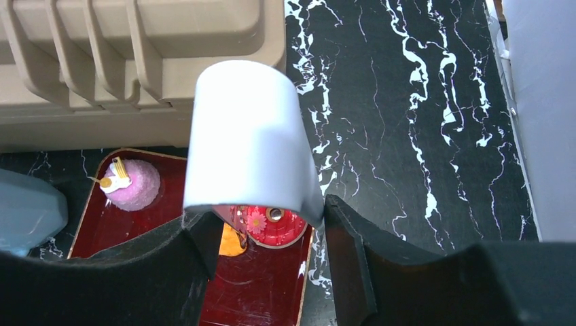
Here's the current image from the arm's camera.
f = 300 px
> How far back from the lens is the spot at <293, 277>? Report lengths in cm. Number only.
30.5
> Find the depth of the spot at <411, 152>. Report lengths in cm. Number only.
33.8
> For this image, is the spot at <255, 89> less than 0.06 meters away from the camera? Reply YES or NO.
NO.
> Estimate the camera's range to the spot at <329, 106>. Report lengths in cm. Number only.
35.2
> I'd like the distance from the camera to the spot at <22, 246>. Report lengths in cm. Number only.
27.4
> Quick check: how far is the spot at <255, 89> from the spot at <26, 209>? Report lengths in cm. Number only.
26.9
